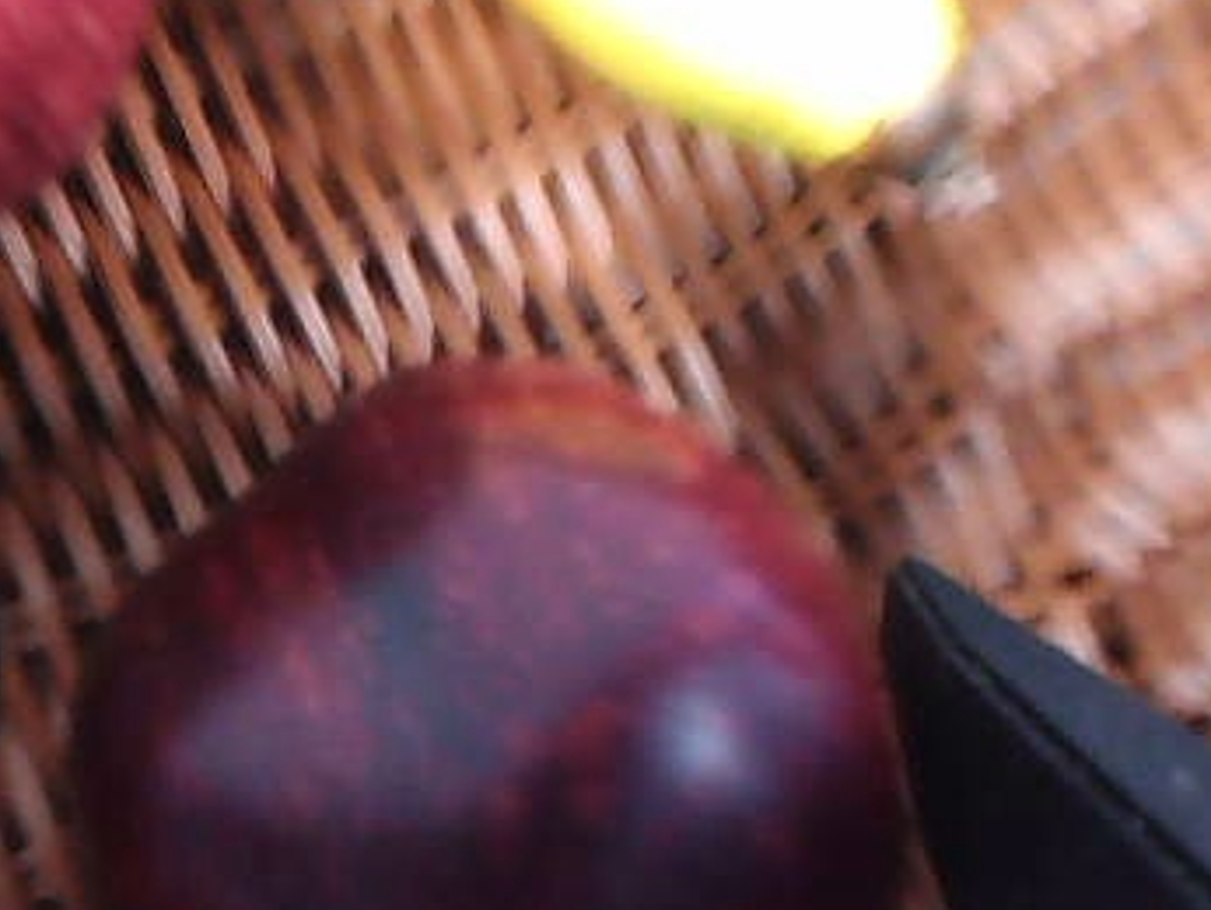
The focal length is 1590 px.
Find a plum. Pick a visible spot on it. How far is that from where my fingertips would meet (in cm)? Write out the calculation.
Where the fingertips would meet: pixel (459, 614), depth ≈ 12.3 cm
Plum: pixel (488, 736), depth ≈ 9.8 cm
Ahead = object depth - fingertip depth = 9.8 - 12.3 = -2.5 cm
Right of the fingertips ≈ 0.2 cm
Down from the fingertips ≈ 0.1 cm
Total distance = √(ahead² + right² + down²) = √((-2.5)² + 0.2² + 0.1²) = 2.5 cm
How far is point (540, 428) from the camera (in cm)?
11.0
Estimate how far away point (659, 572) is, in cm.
10.3
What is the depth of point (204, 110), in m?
0.171
